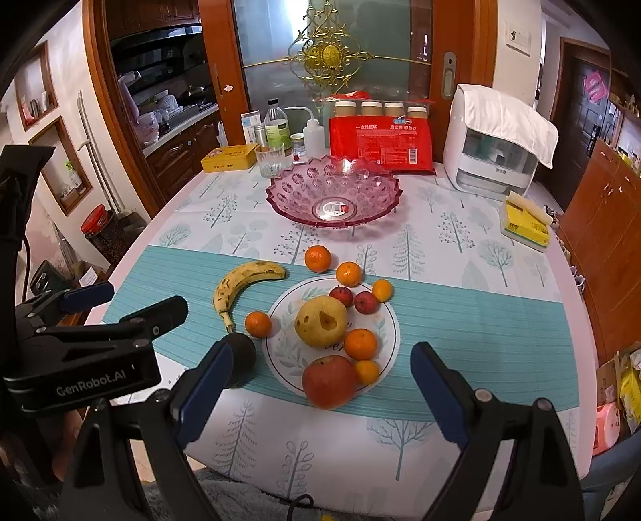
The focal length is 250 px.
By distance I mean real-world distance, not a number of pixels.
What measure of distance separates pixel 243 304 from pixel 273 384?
0.145 metres

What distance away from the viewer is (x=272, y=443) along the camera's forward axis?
0.847ft

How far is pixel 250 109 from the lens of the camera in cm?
69.3

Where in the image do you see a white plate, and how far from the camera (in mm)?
(280,357), 334 mm

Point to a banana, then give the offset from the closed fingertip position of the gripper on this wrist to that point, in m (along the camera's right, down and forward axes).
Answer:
(240, 287), offset (-0.137, -0.017, 0.268)

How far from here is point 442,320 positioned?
0.350m

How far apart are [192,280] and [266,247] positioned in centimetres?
16.2

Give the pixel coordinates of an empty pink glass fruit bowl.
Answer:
(332, 192)

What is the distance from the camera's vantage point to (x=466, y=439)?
0.189 ft

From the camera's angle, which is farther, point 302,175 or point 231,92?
point 231,92

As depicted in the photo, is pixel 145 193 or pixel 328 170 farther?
pixel 145 193

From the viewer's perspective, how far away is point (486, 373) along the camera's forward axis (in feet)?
0.939

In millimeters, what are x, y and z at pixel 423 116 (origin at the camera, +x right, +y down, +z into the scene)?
(272, -428, 511)

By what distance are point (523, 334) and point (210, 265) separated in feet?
1.984

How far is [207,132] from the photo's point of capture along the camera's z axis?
5.014 ft

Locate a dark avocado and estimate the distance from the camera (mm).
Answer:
(240,357), 287 mm

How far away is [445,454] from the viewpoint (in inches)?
8.92

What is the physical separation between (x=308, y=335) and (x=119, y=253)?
152.2cm

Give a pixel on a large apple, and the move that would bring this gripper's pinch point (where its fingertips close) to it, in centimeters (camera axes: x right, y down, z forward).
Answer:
(329,381), offset (0.8, 8.0, 12.4)

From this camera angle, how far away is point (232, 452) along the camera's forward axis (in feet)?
0.813

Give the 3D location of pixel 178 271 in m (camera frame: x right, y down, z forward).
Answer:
(-0.298, -0.009, 0.447)

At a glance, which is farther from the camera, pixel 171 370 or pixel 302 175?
pixel 302 175

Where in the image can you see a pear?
(320, 321)
